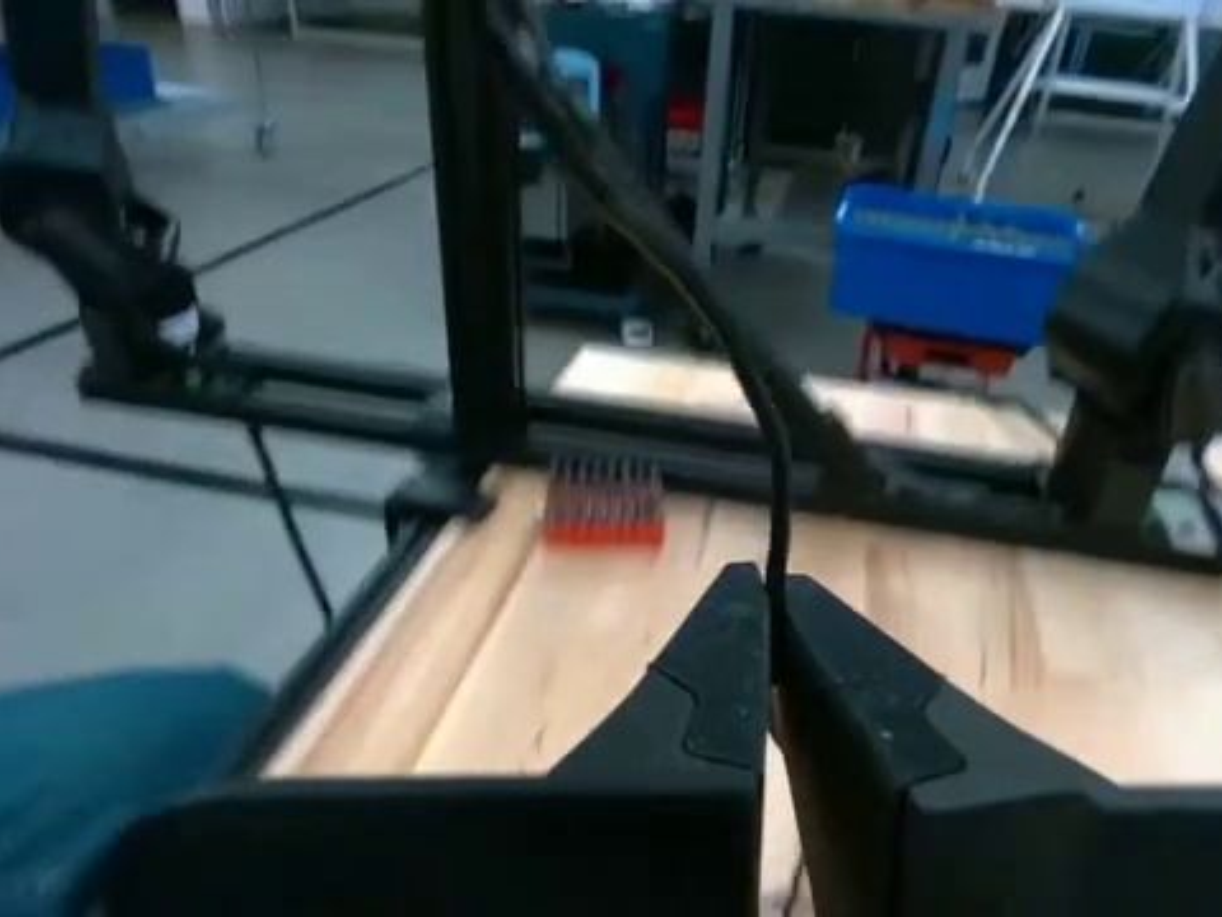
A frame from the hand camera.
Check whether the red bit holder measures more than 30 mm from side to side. yep
